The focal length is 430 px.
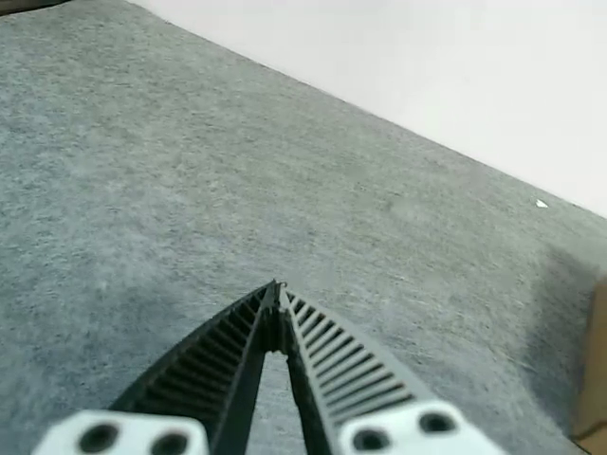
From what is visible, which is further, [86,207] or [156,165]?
[156,165]

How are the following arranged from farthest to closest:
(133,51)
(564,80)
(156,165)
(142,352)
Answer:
(133,51) > (564,80) > (156,165) > (142,352)

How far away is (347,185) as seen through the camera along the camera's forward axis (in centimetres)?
34.7

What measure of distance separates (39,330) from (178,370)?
14.5 centimetres

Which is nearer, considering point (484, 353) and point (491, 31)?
point (484, 353)

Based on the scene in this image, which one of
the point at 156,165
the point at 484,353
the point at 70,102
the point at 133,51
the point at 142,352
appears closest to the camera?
the point at 142,352

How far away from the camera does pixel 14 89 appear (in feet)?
1.08

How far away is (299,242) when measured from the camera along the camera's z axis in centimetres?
28.5

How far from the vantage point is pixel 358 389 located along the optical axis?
0.291ft

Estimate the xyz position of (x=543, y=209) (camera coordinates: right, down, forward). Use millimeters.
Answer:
(223, -18, 398)

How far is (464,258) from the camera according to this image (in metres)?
0.32

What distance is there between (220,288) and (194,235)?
0.143 feet

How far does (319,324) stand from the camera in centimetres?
11.1

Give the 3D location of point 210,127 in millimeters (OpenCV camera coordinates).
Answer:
(-77, -84, 358)

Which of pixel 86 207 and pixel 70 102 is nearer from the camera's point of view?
pixel 86 207

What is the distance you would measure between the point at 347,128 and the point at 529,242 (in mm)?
191

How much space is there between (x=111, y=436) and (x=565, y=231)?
1.326 ft

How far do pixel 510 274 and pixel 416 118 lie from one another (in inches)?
7.81

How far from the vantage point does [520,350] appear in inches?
10.45

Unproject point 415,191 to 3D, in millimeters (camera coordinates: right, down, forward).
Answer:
(97, -31, 366)

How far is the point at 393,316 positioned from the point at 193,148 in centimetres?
19.4

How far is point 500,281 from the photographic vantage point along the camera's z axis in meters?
0.31

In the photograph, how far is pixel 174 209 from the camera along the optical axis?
0.28m
